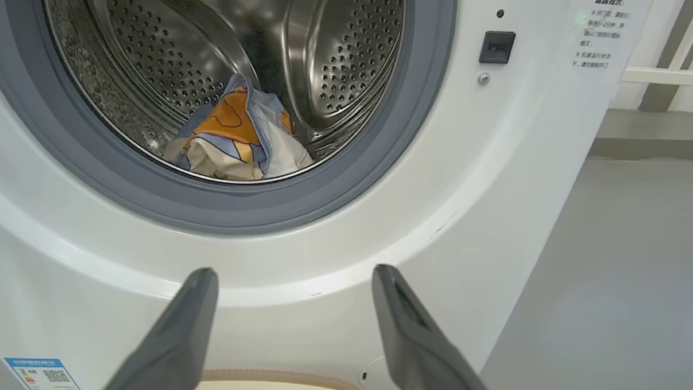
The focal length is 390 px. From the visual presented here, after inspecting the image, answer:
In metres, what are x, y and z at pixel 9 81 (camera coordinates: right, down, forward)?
(-0.224, -0.077, 0.232)

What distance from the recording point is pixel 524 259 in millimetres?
360

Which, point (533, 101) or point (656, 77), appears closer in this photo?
point (533, 101)

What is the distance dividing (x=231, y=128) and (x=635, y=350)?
0.64m

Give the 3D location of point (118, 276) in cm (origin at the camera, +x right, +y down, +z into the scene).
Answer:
(-20.5, 7.4, 32.4)

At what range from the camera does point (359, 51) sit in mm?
507

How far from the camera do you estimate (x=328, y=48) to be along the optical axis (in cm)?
50.9

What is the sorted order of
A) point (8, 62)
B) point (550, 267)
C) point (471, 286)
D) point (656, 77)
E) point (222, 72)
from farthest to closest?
1. point (656, 77)
2. point (550, 267)
3. point (222, 72)
4. point (471, 286)
5. point (8, 62)

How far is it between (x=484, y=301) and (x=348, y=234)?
0.15 meters

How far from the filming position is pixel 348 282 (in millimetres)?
357

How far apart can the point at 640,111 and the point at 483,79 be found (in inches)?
51.12

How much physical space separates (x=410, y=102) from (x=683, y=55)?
1.28 m

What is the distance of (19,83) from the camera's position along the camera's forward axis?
23.4 centimetres

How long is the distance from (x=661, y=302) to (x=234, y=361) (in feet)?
2.29

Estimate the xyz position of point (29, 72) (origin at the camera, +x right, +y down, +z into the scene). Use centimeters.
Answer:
(-21.2, -8.3, 23.5)

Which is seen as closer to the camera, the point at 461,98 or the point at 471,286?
the point at 461,98

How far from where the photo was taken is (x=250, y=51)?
0.50 meters

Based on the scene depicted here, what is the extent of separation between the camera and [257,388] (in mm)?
388

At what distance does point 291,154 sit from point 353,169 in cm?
13.4

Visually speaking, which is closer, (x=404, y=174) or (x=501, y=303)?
(x=404, y=174)

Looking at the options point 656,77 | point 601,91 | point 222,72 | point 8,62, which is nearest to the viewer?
point 8,62

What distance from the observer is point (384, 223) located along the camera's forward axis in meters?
0.34

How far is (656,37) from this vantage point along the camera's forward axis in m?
1.14
